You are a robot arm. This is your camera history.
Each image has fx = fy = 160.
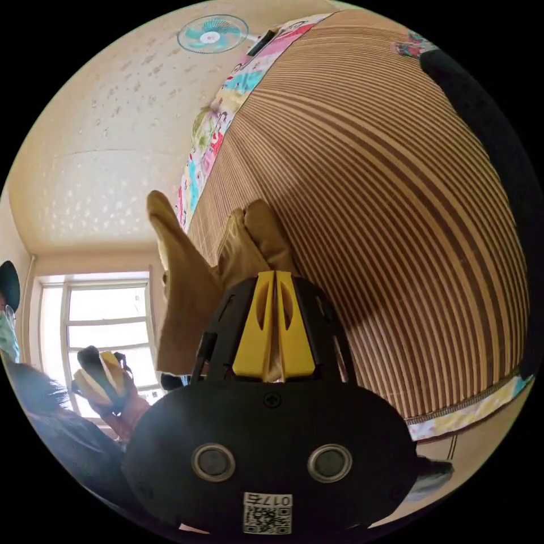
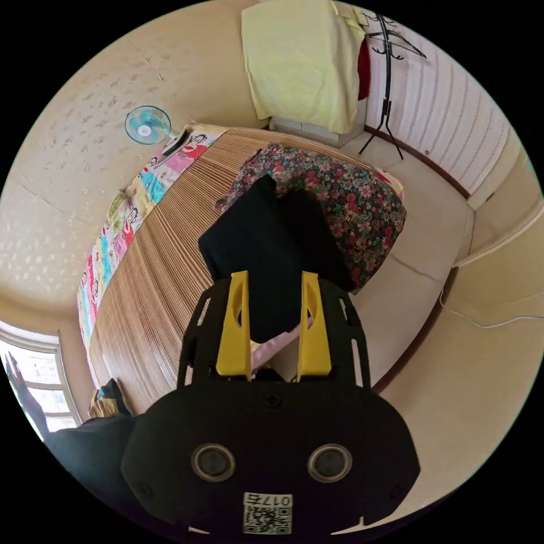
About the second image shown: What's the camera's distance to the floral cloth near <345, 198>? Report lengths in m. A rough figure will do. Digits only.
0.30
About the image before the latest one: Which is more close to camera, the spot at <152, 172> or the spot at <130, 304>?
spot at <152, 172>
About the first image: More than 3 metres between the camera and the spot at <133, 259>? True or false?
False.
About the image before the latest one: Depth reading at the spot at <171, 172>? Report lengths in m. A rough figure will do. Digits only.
0.96
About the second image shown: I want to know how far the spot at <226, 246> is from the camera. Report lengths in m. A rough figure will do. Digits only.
0.30
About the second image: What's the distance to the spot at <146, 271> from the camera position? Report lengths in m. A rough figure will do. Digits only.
0.53
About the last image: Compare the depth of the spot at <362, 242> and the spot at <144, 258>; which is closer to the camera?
spot at <362, 242>
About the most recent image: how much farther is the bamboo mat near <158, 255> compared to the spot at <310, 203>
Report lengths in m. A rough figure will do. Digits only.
0.22
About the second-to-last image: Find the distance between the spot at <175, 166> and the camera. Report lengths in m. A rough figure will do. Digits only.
0.93
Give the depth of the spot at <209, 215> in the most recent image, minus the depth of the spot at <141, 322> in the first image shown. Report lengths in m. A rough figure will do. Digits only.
-0.99
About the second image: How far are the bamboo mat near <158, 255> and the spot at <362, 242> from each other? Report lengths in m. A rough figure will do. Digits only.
0.67
